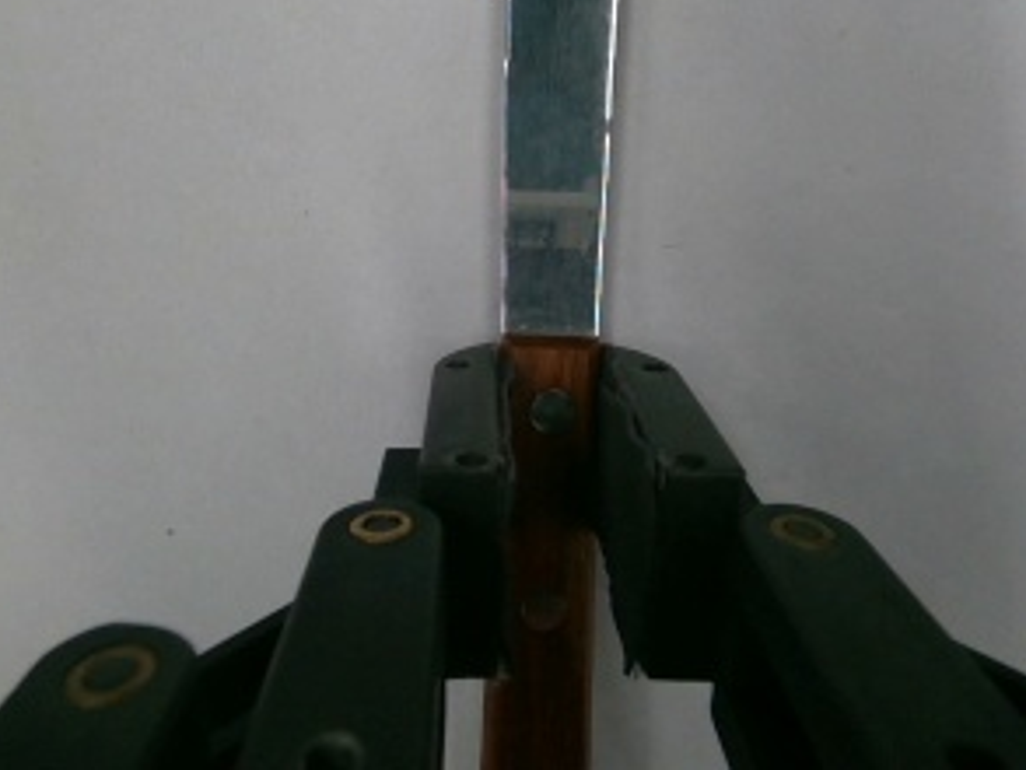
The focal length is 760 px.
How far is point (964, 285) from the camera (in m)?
0.101
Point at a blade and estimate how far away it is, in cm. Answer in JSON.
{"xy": [558, 124], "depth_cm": 8.5}
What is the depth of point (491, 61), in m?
0.090
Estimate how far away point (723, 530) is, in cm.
7.0
